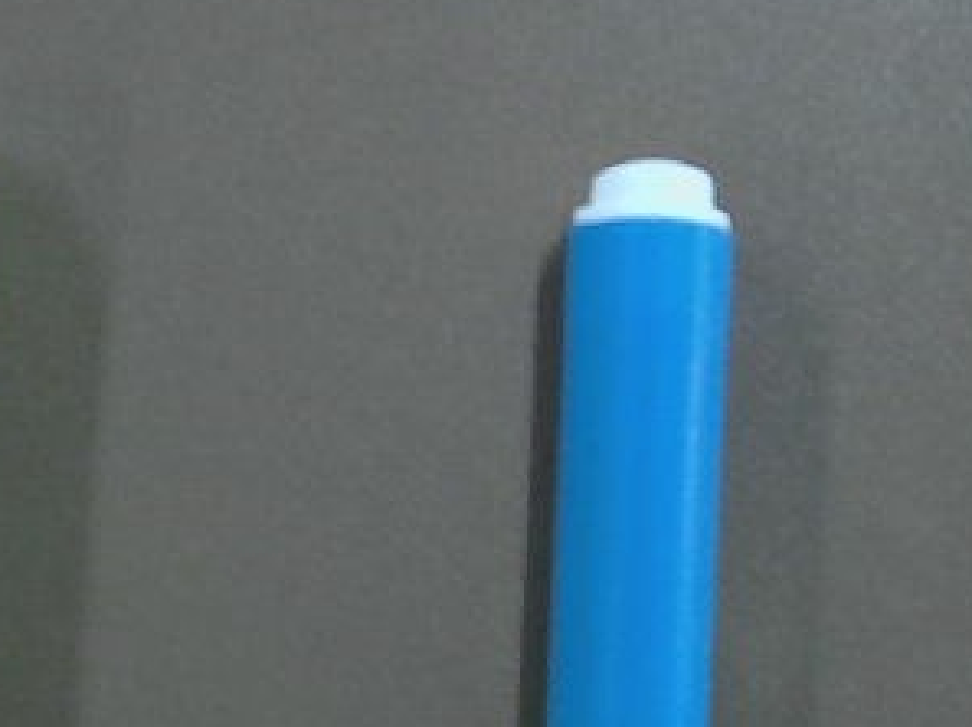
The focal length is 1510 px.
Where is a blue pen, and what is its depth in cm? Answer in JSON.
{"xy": [649, 247], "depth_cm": 13.9}
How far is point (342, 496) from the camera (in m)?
0.151
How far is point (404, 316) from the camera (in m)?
0.151
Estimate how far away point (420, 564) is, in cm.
15.1
